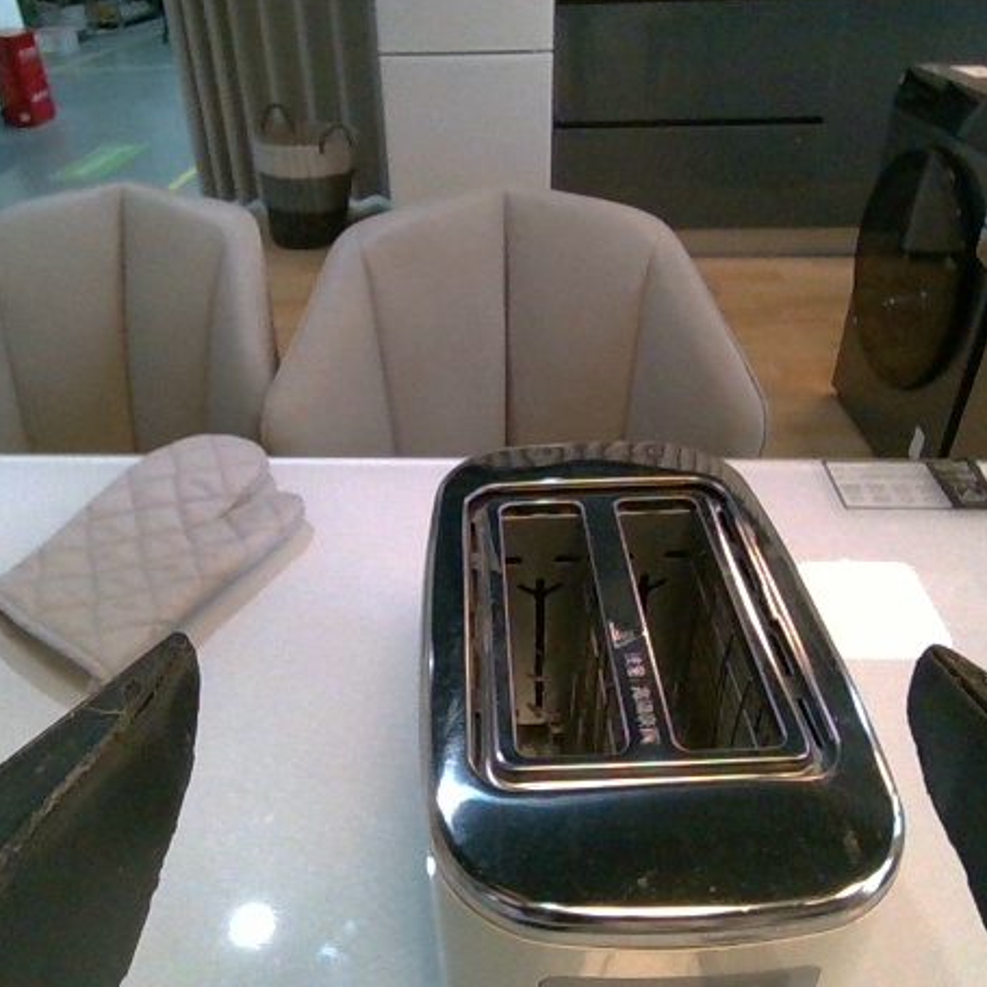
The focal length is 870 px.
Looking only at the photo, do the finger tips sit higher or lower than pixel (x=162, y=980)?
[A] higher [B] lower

A

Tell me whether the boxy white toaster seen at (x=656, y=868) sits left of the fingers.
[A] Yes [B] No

B

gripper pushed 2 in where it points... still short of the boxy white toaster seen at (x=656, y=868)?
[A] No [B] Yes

B

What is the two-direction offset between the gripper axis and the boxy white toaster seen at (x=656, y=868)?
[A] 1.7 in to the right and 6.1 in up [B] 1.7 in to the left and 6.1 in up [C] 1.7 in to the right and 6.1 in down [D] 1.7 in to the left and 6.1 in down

C

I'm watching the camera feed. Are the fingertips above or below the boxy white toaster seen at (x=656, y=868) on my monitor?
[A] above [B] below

A

